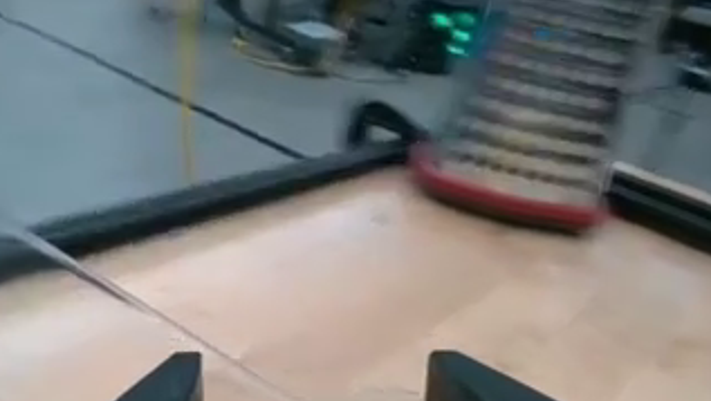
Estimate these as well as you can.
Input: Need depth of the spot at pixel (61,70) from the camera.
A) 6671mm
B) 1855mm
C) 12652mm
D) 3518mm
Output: D) 3518mm
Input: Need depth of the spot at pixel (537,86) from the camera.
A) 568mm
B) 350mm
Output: A) 568mm
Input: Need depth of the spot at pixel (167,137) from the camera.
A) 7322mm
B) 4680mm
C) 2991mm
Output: C) 2991mm
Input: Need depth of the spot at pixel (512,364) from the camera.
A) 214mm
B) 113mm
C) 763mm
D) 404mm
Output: D) 404mm
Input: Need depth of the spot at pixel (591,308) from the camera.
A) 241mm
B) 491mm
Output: B) 491mm
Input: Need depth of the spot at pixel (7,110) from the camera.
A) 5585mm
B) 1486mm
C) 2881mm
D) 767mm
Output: C) 2881mm
